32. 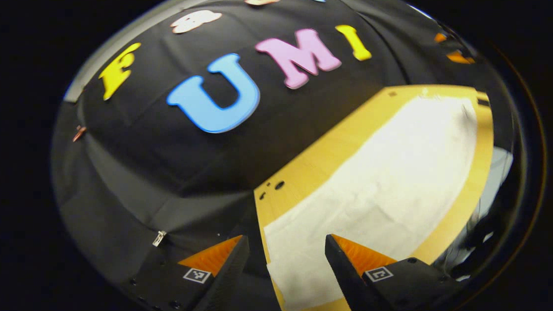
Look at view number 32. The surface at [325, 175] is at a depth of 0.540 metres.
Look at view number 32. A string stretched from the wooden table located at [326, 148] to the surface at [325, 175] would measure 0.206 metres.
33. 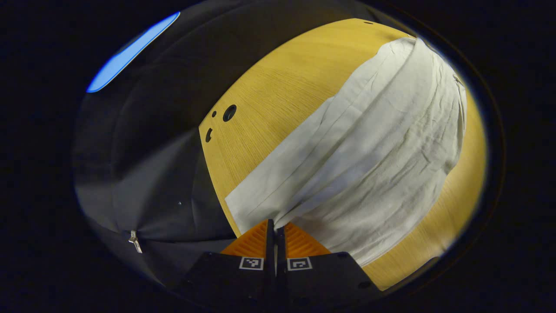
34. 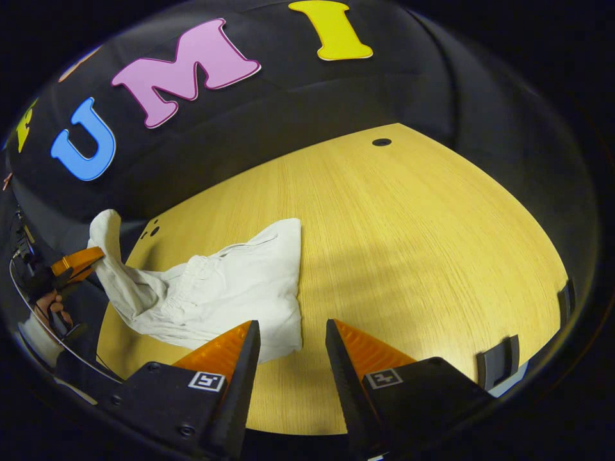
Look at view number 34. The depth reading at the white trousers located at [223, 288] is 0.300 metres.
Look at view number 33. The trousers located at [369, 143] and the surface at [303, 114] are 0.109 metres apart.
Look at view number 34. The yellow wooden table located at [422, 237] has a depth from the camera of 0.277 metres.
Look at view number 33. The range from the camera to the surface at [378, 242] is 0.092 metres.
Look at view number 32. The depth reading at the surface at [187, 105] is 0.500 metres.
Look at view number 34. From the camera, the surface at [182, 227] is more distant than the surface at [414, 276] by 0.321 metres.
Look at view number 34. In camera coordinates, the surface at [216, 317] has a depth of 0.260 metres.
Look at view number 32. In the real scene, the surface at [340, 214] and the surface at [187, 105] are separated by 0.644 metres, point to point.
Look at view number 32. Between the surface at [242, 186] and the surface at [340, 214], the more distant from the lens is the surface at [242, 186].
